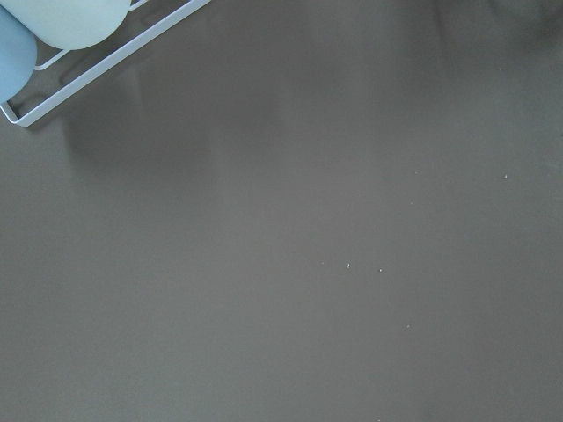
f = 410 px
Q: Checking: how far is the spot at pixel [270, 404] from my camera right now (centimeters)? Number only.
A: 34
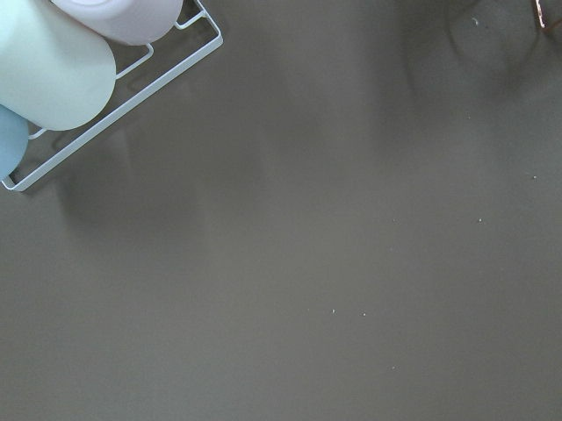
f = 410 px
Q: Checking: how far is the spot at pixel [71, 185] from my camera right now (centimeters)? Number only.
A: 36
